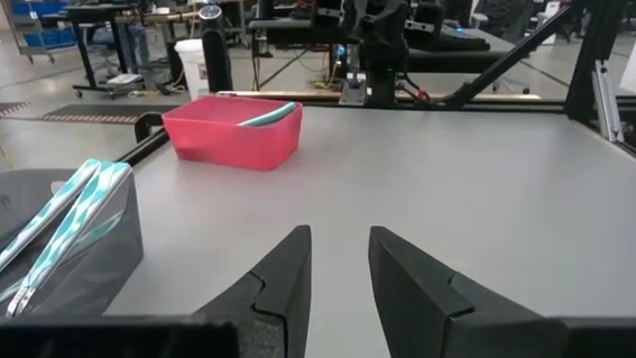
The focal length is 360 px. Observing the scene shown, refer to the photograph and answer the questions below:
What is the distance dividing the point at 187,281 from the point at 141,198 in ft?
0.591

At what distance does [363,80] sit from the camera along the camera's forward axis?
2.711ft

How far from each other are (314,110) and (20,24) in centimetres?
505.0

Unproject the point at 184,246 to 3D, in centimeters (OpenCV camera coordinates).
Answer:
(-13.4, 6.8, 36.1)

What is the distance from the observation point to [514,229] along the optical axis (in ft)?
1.232

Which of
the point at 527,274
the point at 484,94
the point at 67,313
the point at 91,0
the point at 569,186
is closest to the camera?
the point at 67,313

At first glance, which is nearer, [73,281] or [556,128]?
[73,281]

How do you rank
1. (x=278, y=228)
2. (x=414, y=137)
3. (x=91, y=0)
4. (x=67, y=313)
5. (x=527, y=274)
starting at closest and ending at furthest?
(x=67, y=313)
(x=527, y=274)
(x=278, y=228)
(x=414, y=137)
(x=91, y=0)

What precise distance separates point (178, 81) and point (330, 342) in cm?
446.7

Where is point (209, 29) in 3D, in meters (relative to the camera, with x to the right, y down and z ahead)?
(-0.563, -0.771, 1.851)

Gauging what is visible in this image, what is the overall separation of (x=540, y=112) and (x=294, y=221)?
56.8 centimetres

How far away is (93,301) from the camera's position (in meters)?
0.281

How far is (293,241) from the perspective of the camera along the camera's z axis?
0.092m

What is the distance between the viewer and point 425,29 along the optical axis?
52.5 cm

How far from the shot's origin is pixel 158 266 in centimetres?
33.4

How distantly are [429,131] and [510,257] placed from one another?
320 millimetres

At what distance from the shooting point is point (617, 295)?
0.295m

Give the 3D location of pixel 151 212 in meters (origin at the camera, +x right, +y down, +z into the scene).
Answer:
(-0.193, 0.039, 0.415)

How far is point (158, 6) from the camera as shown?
4460mm

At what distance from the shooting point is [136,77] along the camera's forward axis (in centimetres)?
408.3

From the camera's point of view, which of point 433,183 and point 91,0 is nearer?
point 433,183

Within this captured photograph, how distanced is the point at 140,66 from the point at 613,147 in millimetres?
4793

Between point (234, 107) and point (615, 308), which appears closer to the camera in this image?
point (615, 308)
